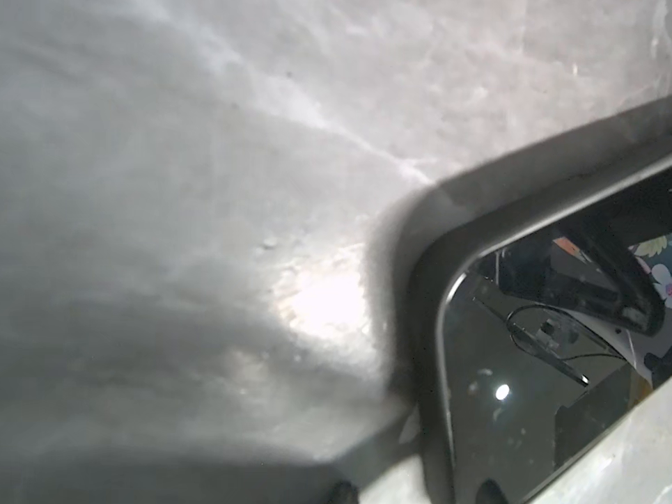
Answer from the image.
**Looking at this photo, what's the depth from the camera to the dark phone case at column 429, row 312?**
8.6 cm.

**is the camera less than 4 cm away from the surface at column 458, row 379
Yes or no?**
No.

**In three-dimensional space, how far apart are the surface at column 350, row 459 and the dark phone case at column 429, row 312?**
3.4 cm.

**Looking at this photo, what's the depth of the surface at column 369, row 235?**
8.5 cm.

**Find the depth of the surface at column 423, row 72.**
8.1 cm.

